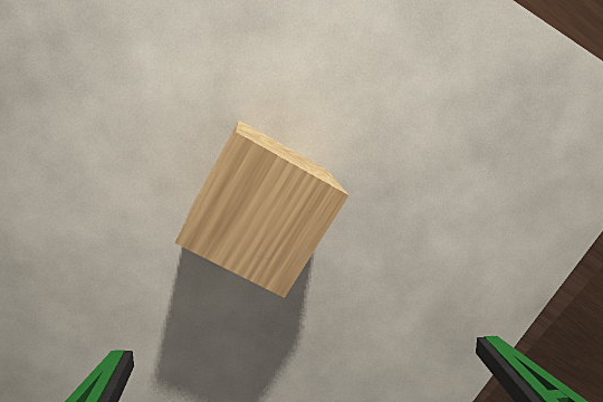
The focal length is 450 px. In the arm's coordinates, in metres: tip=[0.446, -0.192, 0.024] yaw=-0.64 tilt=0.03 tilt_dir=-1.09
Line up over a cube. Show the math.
Cube: at (261, 210)
Where the gripper would land: (282, 242)
Offset right in the picture ≈ -0.010 m
Offset up in the picture ≈ 0.016 m
Picture right, in the arm's axes = (cos(yaw), sin(yaw)) = (cos(-0.64), sin(-0.64)) = (0.802, -0.597)
Picture up, in the arm's axes = (-sin(yaw), cos(yaw)) = (0.597, 0.802)
Move = offset right × picture right + offset up × picture up = -0.010 × (0.802, -0.597) + 0.016 × (0.597, 0.802) = (0.002, 0.019) m
New position = tip + move = (0.446, -0.192) + (0.002, 0.019) = (0.448, -0.173) m
Length of the move = √(0.002² + 0.019²) = 0.019 m
Lined up before the move (within 0.02 m)? 0.019 < 0.02, so yes
